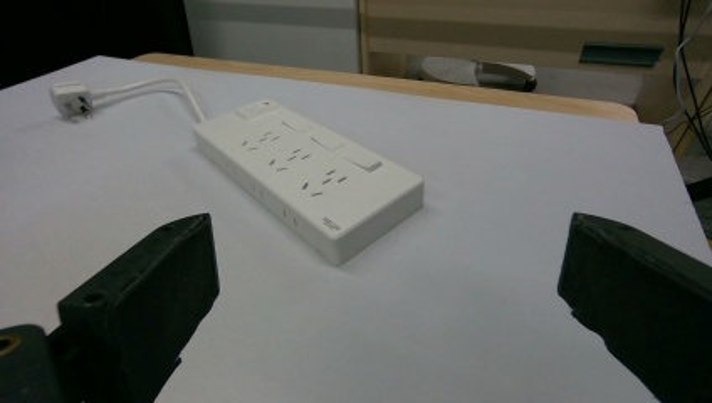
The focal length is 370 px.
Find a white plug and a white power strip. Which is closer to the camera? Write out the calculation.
White plug: pixel (69, 94), depth ≈ 41.4 cm
White power strip: pixel (340, 193), depth ≈ 25.0 cm
Depths: 25.0 < 41.4
Answer: white power strip
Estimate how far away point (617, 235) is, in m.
0.076
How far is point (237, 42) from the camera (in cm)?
170.1
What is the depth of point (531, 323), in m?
0.194
